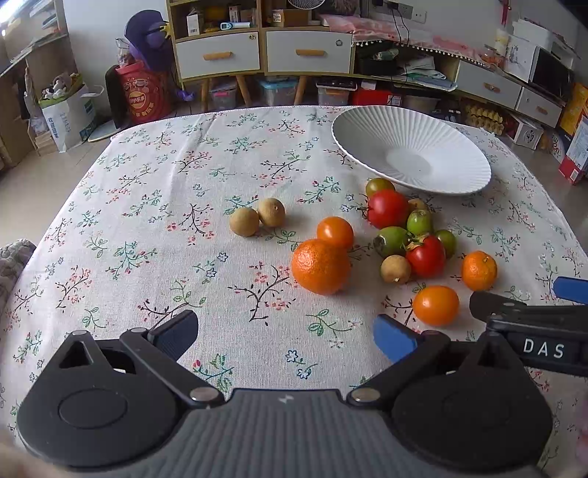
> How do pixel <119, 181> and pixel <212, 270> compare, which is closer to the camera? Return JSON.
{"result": "pixel <212, 270>"}
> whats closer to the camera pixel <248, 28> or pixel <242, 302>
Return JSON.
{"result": "pixel <242, 302>"}
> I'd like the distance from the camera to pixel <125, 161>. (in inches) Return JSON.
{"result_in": 13.7}
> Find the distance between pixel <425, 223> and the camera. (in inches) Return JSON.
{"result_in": 8.7}
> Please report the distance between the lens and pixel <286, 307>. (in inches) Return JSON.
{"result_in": 8.0}
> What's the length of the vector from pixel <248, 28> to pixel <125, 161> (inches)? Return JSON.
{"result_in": 36.5}
